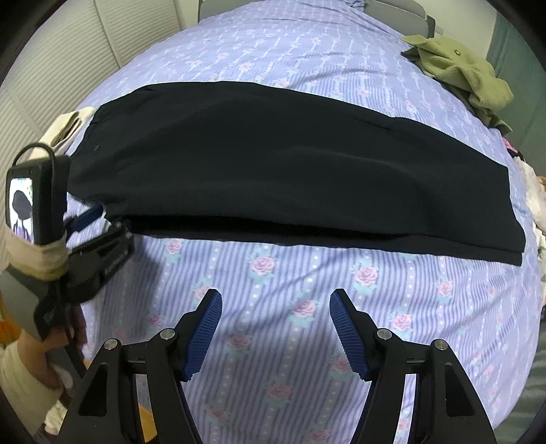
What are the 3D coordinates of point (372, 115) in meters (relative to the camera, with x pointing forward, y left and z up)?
(0.259, -0.147, 0.182)

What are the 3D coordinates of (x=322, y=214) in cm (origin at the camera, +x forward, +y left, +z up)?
(20.1, -4.6, 2.0)

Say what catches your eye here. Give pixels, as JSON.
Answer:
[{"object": "crumpled olive garment", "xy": [460, 72]}]

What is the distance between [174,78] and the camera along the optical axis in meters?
0.353

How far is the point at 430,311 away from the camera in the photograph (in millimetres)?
162

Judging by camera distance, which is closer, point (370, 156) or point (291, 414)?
point (291, 414)

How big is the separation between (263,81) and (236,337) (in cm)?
40.1

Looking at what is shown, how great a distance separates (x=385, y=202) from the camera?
20.6 centimetres

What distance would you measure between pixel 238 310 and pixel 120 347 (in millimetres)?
129

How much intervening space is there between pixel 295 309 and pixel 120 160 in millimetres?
297

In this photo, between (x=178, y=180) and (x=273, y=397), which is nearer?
(x=273, y=397)

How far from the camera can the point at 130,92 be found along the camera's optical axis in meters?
0.368

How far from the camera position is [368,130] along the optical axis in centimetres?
24.6

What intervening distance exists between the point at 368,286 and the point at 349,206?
0.269ft

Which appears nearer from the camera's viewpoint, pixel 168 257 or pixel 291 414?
pixel 291 414

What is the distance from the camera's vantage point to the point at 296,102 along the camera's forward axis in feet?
0.861

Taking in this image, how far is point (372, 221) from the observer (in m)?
0.198

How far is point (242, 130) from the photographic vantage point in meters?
0.238
